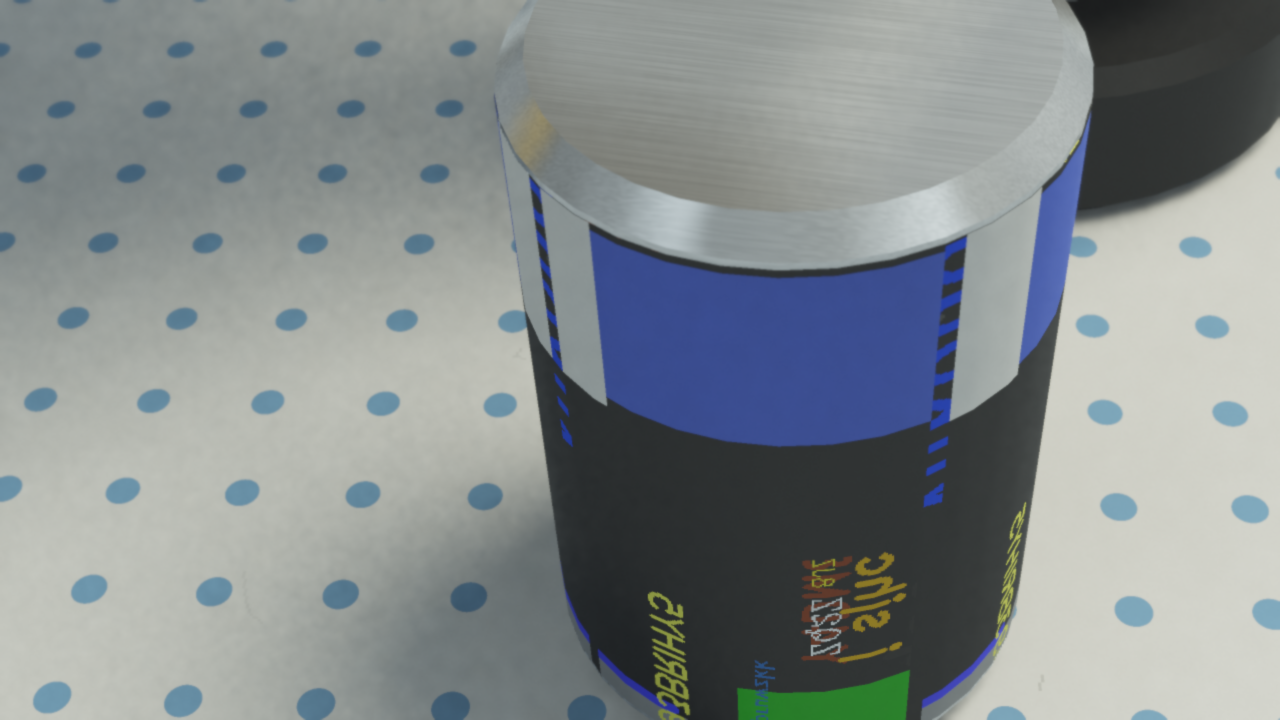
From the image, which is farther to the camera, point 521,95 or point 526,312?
point 526,312

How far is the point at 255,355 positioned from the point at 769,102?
161 millimetres

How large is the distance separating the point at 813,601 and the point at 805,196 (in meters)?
0.067

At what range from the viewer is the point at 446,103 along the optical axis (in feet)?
1.309

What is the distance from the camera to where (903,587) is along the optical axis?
0.818 ft

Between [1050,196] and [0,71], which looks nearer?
[1050,196]

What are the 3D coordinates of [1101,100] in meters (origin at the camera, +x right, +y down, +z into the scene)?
(0.085, -0.048, 0.339)

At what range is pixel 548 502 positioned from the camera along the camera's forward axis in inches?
12.56

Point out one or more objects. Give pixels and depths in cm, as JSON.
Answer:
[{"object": "can", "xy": [792, 333], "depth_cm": 21.1}]

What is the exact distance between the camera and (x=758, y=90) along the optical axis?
0.218 metres

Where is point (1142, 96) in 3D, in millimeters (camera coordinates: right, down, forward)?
(93, -49, 340)

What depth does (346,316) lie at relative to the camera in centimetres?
35.4

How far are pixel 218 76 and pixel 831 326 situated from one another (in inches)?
9.43

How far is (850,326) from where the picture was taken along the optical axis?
0.689 ft

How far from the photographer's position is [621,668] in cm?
27.8

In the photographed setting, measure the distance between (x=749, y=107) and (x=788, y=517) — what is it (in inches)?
2.11

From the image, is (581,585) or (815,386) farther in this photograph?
(581,585)

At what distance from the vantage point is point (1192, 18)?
34.7 centimetres
